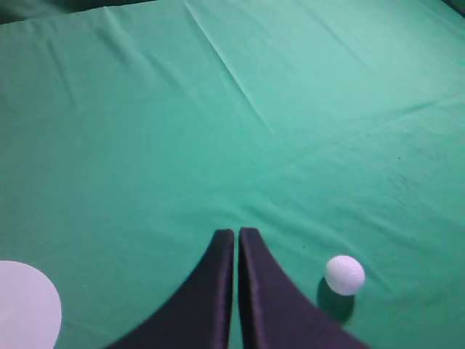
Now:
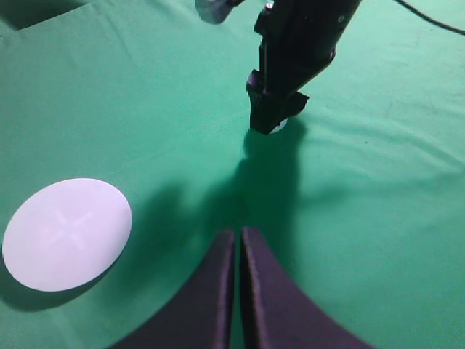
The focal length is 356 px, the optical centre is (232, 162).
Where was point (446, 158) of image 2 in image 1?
[367, 273]
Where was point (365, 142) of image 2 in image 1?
[303, 247]
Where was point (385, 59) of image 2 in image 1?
[326, 158]
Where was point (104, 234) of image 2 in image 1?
[31, 335]
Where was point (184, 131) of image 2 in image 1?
[130, 211]
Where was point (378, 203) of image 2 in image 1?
hidden
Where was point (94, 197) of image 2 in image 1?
[21, 287]
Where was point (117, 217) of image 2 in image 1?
[47, 315]
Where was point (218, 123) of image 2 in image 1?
[167, 206]
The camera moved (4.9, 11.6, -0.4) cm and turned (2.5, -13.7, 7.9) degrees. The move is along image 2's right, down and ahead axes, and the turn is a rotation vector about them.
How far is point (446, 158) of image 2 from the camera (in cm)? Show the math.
In image 1: (367, 273)
Lens distortion: small
Corrected for the turn = (367, 273) rotated by (-2.5, 13.7, -7.9) degrees = (498, 278)
Disparity in y = 278 − 158 = 120 px
Pixels from centre = 278 − 162 = 116 px
Depth = (focal length × move down − pixels from centre × move ahead) ÷ disparity = (356 × 11.6 − 116 × (-0.4)) ÷ 120 = (4129.6 − (-46.4)) ÷ 120 = 4176 ÷ 120 = 34.8 cm
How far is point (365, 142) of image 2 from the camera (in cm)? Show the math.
In image 1: (303, 247)
Lens distortion: small
Corrected for the turn = (303, 247) rotated by (-2.5, 13.7, -7.9) degrees = (413, 254)
Disparity in y = 254 − 142 = 112 px
Pixels from centre = 254 − 162 = 92 px
Depth = (focal length × move down − pixels from centre × move ahead) ÷ disparity = (356 × 11.6 − 92 × (-0.4)) ÷ 112 = (4129.6 − (-36.8)) ÷ 112 = 4166.4 ÷ 112 = 37.2 cm
